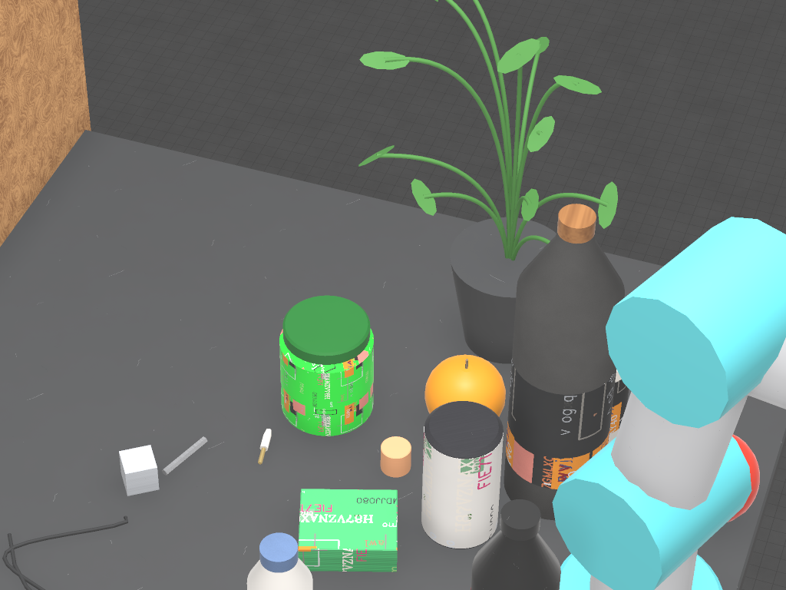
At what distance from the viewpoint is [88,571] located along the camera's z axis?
1.89m

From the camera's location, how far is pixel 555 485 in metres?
1.91

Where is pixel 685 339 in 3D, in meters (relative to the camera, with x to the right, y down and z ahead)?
(0.201, 0.031, 1.538)

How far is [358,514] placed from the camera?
190.5 cm

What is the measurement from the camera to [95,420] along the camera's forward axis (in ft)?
6.64

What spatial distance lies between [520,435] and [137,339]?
41.4 cm

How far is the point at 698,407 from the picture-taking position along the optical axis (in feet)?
5.13

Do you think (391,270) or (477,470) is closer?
(477,470)

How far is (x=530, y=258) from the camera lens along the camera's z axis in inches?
80.40

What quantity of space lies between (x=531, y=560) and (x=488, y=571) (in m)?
0.04

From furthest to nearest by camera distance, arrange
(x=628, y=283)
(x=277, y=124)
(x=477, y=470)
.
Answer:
(x=277, y=124) > (x=628, y=283) > (x=477, y=470)

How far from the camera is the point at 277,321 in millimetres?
2121

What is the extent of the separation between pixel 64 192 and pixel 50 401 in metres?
0.30

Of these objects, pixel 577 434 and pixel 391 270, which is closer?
pixel 577 434

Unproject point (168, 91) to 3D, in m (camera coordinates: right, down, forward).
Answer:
(-0.341, -0.310, 3.392)

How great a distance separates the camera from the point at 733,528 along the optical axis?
1937 mm

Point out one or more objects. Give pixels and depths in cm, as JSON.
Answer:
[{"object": "box", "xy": [348, 530], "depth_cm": 189.1}]

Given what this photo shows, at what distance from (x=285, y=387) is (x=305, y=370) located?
1.86 inches
